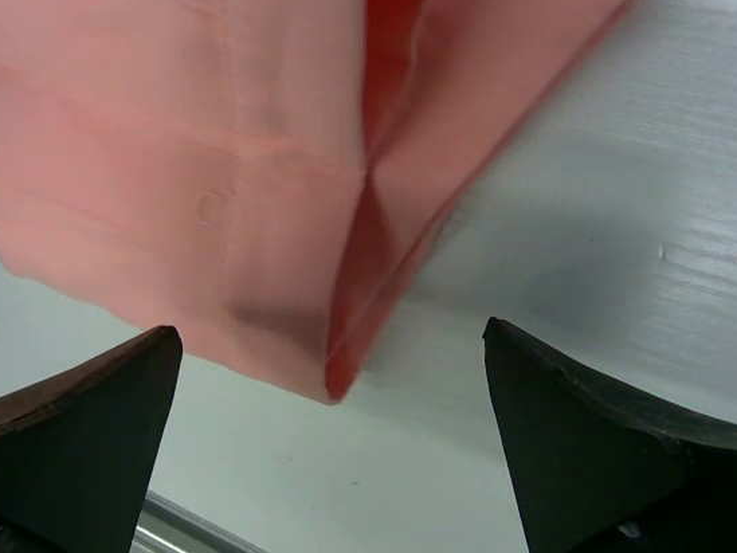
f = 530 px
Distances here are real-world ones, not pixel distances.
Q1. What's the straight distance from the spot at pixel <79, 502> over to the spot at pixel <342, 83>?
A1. Just about 10.9 centimeters.

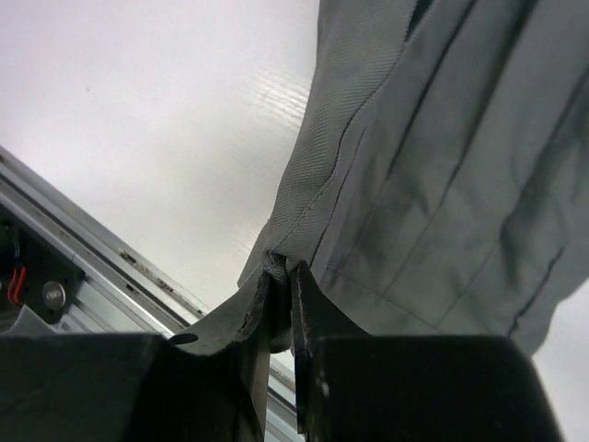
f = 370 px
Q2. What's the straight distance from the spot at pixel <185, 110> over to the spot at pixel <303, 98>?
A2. Just about 11.1 centimeters.

